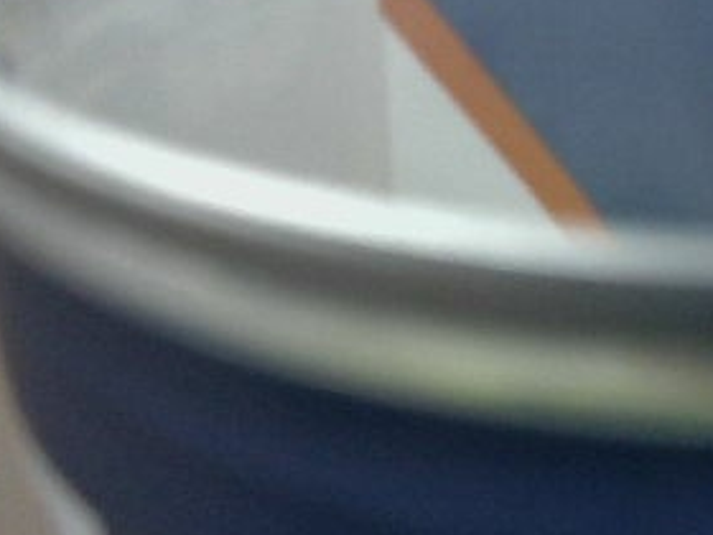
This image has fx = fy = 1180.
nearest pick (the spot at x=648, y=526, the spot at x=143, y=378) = spot at x=648, y=526
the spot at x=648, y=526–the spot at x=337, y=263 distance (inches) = 1.9
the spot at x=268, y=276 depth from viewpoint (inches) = 5.6
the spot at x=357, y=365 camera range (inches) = 5.5
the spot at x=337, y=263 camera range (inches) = 5.4
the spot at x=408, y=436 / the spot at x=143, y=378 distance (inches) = 1.5
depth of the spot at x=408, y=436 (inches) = 5.5
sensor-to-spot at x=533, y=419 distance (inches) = 5.4
